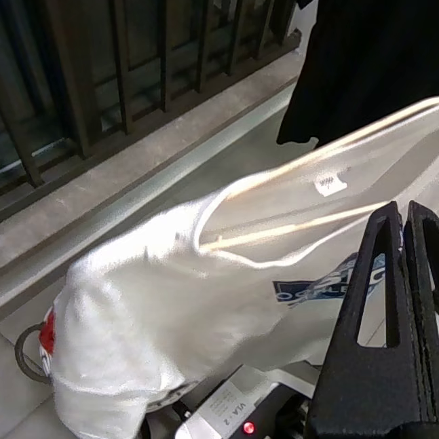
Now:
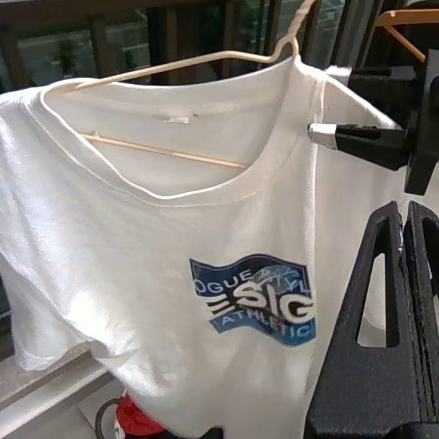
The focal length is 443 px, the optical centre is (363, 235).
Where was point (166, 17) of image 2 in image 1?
out of view
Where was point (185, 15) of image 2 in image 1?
out of view
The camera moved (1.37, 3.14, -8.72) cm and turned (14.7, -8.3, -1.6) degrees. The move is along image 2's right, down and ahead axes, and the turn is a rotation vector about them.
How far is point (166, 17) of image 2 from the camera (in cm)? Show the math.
Same point in image 1: out of view, so can't triangulate
Depth ≈ 79.3 cm
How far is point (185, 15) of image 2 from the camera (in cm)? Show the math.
Same point in image 1: out of view, so can't triangulate
Depth ≈ 82.2 cm
